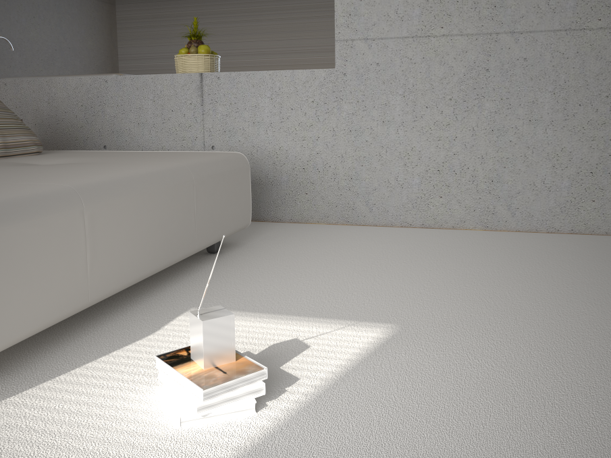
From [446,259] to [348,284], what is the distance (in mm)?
646

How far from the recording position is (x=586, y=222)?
3.48m

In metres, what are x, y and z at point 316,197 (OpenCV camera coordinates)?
(0.08, -0.21, 3.93)

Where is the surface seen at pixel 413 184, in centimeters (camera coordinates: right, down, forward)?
(68, -28, 373)

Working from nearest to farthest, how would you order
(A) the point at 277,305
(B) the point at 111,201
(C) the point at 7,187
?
1. (C) the point at 7,187
2. (B) the point at 111,201
3. (A) the point at 277,305

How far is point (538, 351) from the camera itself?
1.87m

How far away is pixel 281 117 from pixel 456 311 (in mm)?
2086

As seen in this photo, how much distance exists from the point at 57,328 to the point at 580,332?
1.80 metres

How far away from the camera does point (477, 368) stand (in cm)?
177

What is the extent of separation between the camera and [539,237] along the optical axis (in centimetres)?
344

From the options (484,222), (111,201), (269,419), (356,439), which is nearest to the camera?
(356,439)

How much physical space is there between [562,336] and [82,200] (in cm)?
165

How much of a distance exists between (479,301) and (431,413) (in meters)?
0.91

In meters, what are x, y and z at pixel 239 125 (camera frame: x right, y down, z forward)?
(-0.45, -0.70, 3.99)

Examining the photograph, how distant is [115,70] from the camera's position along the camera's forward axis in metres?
8.66

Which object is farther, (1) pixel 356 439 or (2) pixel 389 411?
(2) pixel 389 411

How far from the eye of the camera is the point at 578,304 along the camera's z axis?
229 cm

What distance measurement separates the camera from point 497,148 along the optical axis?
3.54 m

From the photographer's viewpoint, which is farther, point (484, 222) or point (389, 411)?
point (484, 222)

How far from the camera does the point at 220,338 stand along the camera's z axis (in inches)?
62.5

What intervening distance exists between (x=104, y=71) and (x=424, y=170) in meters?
6.24

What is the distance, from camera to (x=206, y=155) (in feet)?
10.4

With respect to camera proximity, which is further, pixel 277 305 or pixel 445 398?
pixel 277 305
